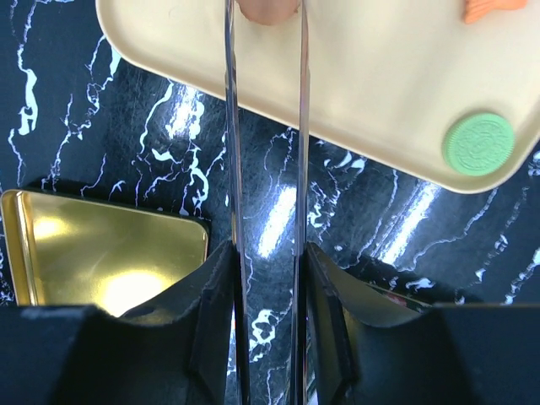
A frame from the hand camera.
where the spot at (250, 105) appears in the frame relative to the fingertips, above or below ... above
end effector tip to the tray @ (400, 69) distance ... 16.0 cm
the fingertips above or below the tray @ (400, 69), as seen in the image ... below
